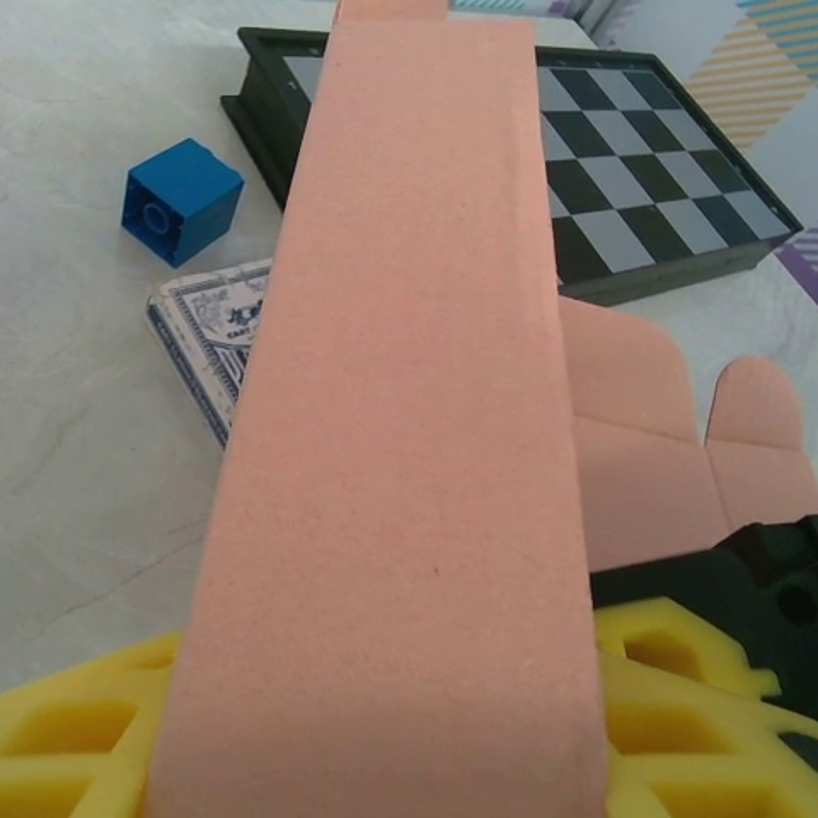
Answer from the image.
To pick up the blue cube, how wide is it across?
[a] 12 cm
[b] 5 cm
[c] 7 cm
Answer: b
